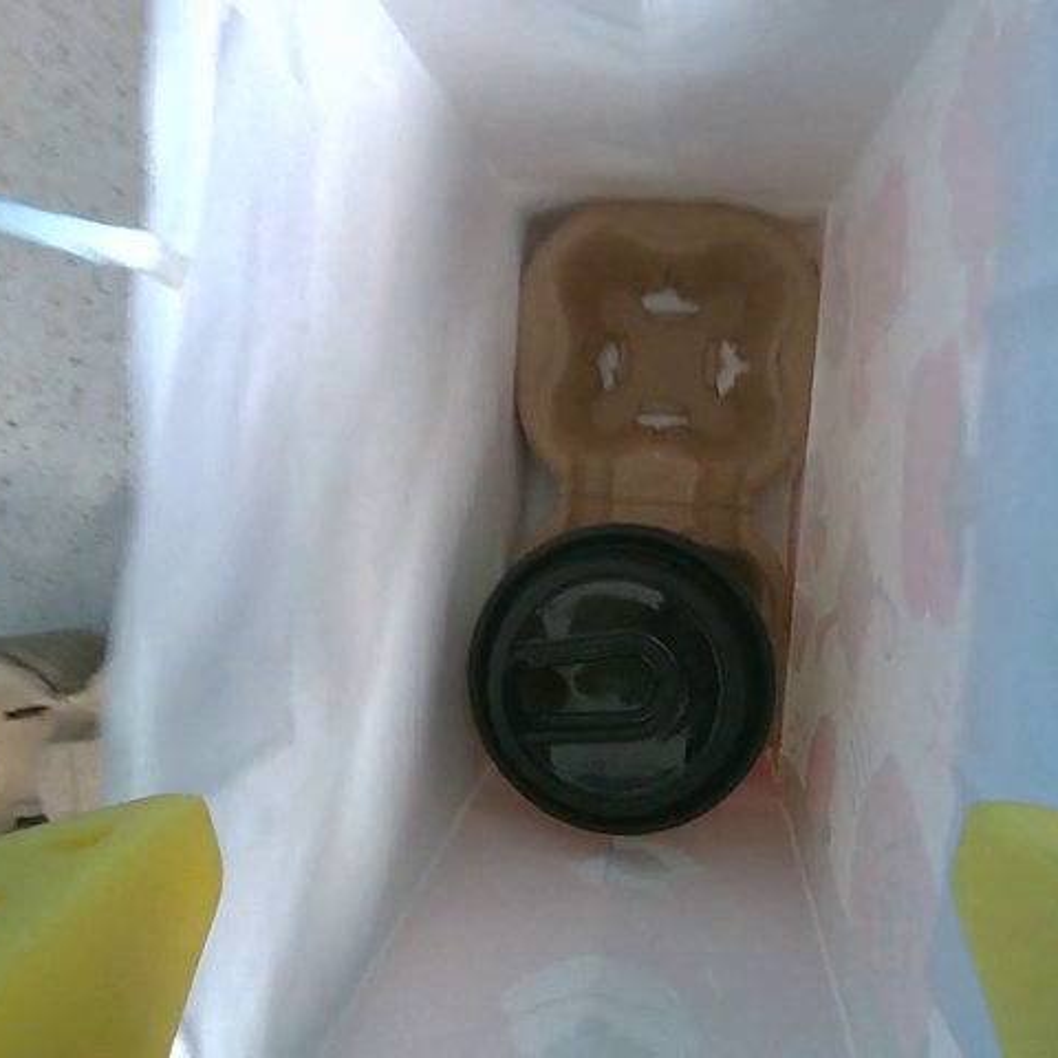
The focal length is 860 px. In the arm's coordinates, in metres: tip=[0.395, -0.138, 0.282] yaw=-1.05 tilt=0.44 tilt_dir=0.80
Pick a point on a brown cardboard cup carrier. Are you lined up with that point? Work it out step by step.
Brown cardboard cup carrier: at (671, 364)
Where the gripper would land: (654, 622)
Gap right in the image ≈ 0.001 m
Gap up in the image ≈ 0.087 m
Image right, in the arm's axes = (cos(yaw), sin(yaw)) = (cos(-1.05), sin(-1.05)) = (0.498, -0.867)
Image up, in the arm's axes = (-sin(yaw), cos(yaw)) = (0.867, 0.498)
Move = gap right × image right + gap up × image up = 0.001 × (0.498, -0.867) + 0.087 × (0.867, 0.498) = (0.076, 0.042) m
New position = tip + move = (0.395, -0.138) + (0.076, 0.042) = (0.471, -0.096) m
Length of the move = √(0.076² + 0.042²) = 0.087 m
Lined up (within 0.02 m)? 0.087 ≥ 0.02, so no
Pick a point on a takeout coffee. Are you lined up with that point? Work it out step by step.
Takeout coffee: at (622, 677)
Where the gripper would land: (654, 622)
Gap right in the image ≈ -0.009 m
Gap up in the image ≈ -0.016 m
Image right, in the arm's axes = (cos(yaw), sin(yaw)) = (cos(-1.05), sin(-1.05)) = (0.498, -0.867)
Image up, in the arm's axes = (-sin(yaw), cos(yaw)) = (0.867, 0.498)
Move = gap right × image right + gap up × image up = -0.009 × (0.498, -0.867) + (-0.016) × (0.867, 0.498) = (-0.018, 0.000) m
New position = tip + move = (0.395, -0.138) + (-0.018, 0.000) = (0.377, -0.138) m
Length of the move = √((-0.018)² + 0.000²) = 0.018 m
Lined up (within 0.02 m)? 0.018 < 0.02, so yes
